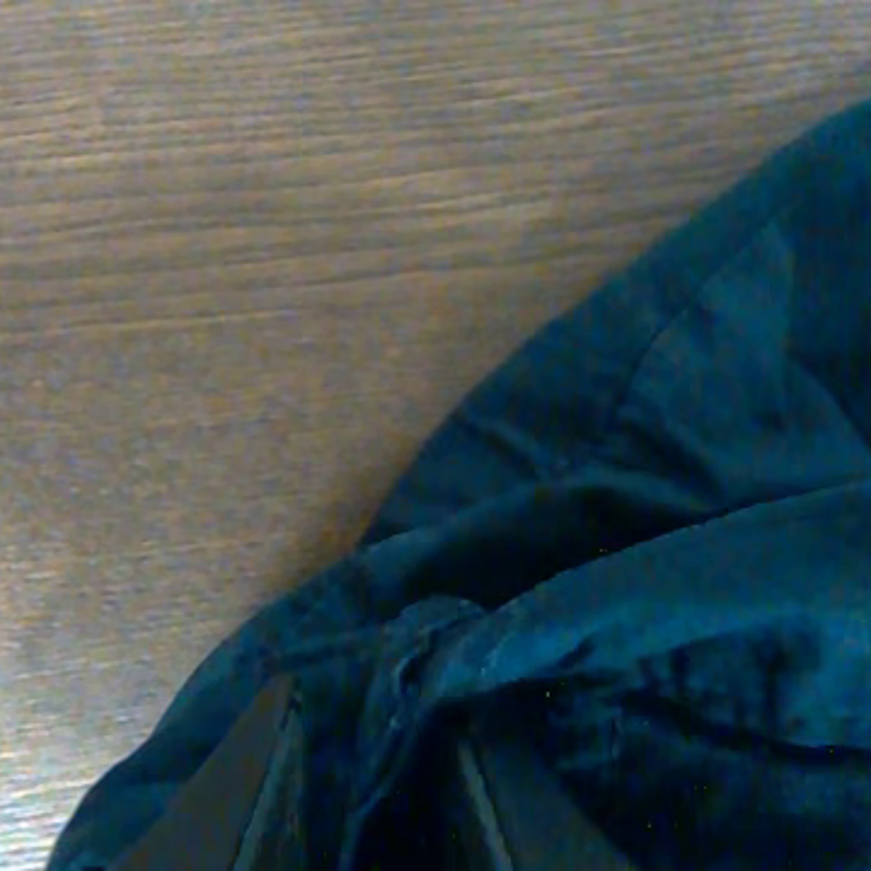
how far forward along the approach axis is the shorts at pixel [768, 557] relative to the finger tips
6.9 centimetres
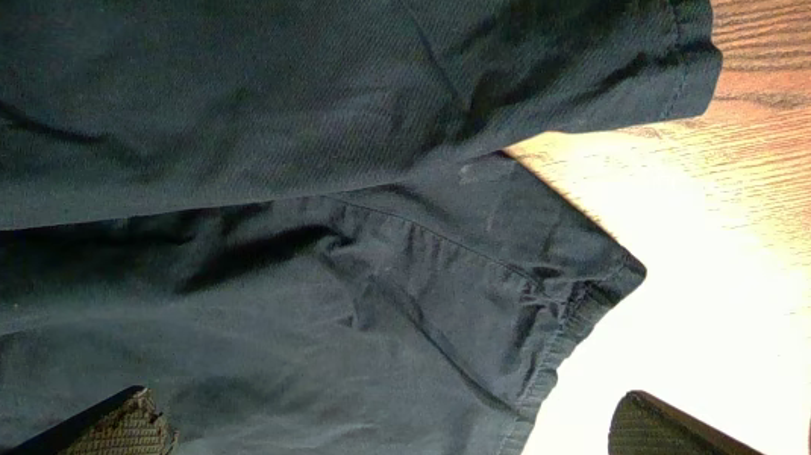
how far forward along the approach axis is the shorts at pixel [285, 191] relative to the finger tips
7.5 centimetres
